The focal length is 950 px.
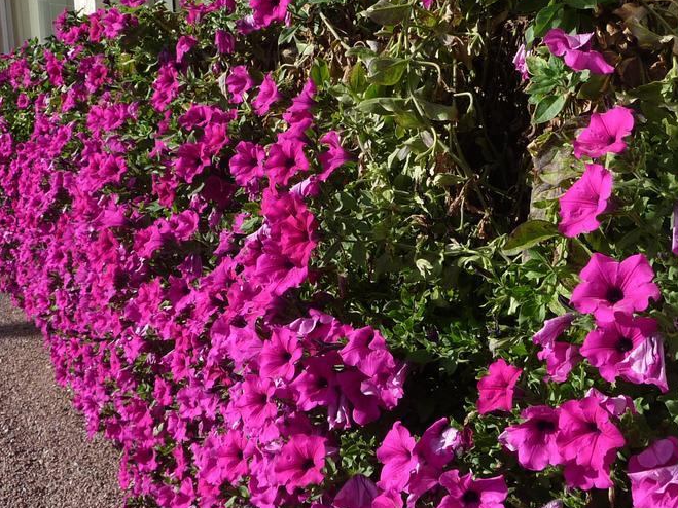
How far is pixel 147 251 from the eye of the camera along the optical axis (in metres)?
2.61

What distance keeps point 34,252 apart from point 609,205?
12.3 feet

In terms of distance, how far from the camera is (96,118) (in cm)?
341

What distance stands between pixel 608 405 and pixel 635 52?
2.29 feet

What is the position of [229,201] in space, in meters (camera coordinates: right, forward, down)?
(-0.29, 2.57, -0.14)

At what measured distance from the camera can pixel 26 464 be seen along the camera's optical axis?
3.93 m

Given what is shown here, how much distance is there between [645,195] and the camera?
5.01 feet

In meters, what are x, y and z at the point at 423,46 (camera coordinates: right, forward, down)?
(0.17, 1.91, -0.41)

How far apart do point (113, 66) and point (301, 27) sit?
1333mm

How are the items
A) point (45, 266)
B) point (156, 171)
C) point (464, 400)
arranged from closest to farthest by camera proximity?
point (464, 400), point (156, 171), point (45, 266)

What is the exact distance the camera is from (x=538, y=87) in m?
1.67

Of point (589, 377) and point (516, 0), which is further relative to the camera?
point (516, 0)

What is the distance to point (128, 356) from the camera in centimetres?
299

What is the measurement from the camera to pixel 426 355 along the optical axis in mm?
1708

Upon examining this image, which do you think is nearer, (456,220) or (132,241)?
(456,220)

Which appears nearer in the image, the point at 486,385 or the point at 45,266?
the point at 486,385

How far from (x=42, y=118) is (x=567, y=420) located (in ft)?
11.8

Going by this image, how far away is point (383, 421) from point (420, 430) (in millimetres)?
79

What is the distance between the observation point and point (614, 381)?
1.47 meters

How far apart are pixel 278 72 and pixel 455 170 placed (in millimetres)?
904

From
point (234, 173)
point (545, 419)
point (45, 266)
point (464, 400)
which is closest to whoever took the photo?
point (545, 419)

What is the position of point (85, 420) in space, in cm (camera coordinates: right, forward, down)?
(-114, 432, 75)

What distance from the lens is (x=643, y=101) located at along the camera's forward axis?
1.65 metres
